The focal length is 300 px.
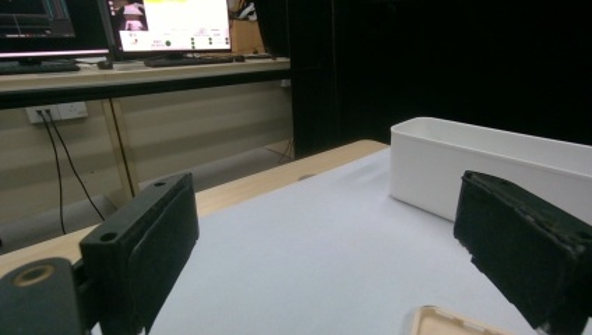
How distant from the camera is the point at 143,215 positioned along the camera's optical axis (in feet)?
0.23

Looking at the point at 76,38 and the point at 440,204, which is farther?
the point at 76,38

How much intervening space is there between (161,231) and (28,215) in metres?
1.43

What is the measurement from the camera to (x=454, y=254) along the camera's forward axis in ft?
0.99

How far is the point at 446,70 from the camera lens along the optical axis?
3.040 feet

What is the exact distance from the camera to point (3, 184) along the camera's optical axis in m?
1.05

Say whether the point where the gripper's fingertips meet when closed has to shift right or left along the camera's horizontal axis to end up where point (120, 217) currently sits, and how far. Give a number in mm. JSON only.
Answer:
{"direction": "left", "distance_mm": 50}

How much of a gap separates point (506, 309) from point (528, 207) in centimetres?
23.2

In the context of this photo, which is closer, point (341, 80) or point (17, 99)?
point (17, 99)

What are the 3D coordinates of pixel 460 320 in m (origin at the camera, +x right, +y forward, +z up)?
(0.125, 0.230, -0.116)

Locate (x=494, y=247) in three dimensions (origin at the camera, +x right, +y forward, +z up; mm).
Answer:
(51, 77, -20)

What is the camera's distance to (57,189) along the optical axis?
1.16 m

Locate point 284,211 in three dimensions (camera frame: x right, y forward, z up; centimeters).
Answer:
(-1.5, 37.4, -5.4)

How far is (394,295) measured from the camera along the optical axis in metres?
0.26

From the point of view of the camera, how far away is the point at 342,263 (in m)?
0.29

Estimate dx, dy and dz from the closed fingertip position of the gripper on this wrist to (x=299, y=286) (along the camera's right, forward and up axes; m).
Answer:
(-0.007, 0.149, -0.096)

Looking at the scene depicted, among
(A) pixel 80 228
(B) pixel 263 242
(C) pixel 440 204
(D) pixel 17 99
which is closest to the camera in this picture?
(B) pixel 263 242

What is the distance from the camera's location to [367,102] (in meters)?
1.26

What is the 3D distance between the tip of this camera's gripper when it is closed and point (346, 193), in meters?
0.31

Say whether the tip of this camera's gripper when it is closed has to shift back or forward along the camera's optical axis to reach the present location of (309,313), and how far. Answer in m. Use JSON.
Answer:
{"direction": "forward", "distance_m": 0.124}

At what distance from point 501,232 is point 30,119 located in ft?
4.50

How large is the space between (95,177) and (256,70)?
0.80m

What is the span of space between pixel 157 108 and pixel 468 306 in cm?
139.3

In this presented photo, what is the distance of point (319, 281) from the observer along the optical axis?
0.27 m

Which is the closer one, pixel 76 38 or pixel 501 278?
pixel 501 278

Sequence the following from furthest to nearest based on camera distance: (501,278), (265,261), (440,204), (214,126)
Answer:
(214,126)
(440,204)
(265,261)
(501,278)

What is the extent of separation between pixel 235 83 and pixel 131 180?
26.57 inches
